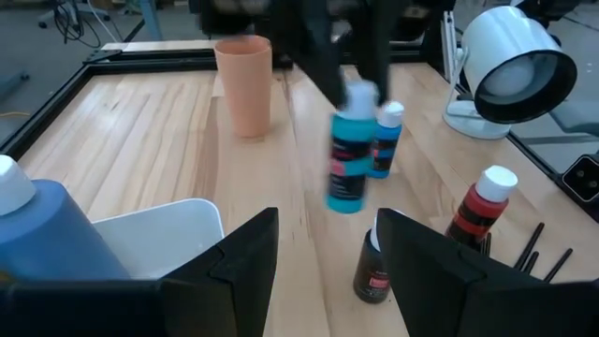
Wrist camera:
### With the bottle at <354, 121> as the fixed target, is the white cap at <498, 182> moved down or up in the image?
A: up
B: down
A

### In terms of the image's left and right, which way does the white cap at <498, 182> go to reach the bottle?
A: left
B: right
A

